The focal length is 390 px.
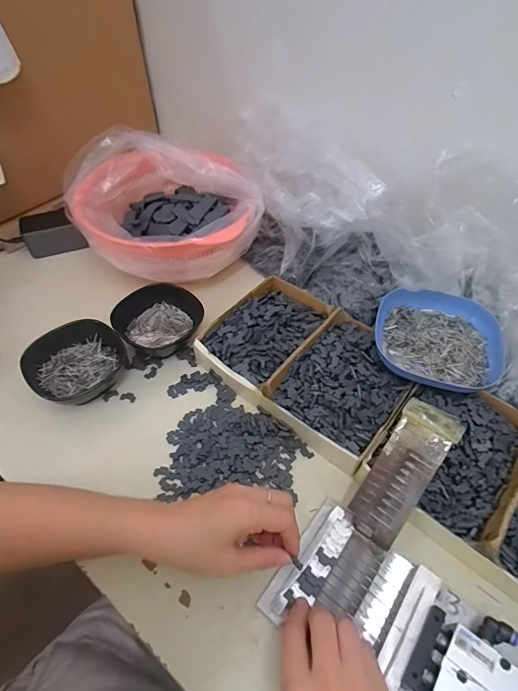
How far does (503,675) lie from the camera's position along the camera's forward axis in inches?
11.51

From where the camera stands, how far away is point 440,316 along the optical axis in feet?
1.605

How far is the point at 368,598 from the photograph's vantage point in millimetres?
344

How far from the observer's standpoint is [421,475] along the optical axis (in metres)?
0.362

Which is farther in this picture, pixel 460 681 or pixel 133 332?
pixel 133 332

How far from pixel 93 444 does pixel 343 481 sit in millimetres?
281

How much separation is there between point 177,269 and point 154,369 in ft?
0.454

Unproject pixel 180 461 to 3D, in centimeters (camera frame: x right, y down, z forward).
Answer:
(-8.5, 12.6, 42.2)

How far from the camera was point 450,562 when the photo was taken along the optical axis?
0.379m

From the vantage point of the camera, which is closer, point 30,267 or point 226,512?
point 226,512

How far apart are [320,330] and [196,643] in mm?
330

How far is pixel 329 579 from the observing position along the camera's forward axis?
1.124 feet

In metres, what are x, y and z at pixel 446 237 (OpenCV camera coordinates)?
(0.237, -0.137, 0.490)

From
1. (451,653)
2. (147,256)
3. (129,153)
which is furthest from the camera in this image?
(129,153)

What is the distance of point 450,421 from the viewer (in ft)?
1.221

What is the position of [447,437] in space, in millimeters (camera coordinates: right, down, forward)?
(178, 87, 367)

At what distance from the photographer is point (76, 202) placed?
0.528 metres

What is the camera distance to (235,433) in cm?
43.8

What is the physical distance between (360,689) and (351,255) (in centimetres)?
46.4

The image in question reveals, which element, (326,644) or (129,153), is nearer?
(326,644)

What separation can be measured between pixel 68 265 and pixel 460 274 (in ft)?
1.958

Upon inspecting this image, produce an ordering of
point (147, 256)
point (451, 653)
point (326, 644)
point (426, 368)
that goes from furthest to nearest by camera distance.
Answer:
1. point (147, 256)
2. point (426, 368)
3. point (451, 653)
4. point (326, 644)

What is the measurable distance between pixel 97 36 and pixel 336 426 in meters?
0.708
